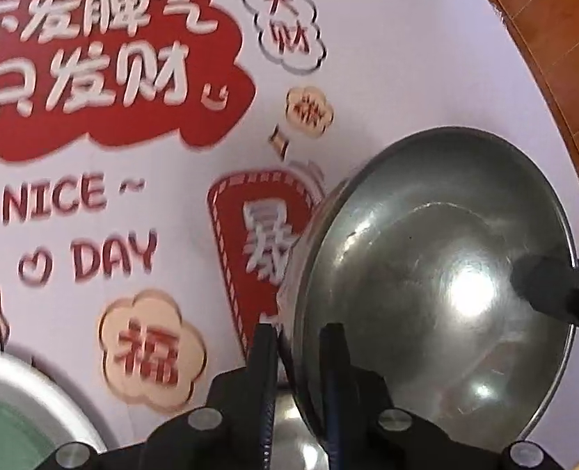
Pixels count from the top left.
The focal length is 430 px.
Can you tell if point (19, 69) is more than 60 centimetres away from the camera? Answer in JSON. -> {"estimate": false}
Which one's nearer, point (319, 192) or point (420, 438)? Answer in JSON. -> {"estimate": "point (420, 438)"}
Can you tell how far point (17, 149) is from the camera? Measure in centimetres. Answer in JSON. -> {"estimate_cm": 31.6}
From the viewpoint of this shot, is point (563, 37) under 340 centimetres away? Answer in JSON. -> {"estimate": true}
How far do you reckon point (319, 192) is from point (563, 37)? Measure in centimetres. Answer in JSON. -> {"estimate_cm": 193.3}
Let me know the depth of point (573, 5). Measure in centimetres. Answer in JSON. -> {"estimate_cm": 144.3}
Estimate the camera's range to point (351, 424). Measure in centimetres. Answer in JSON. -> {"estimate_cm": 8.0}
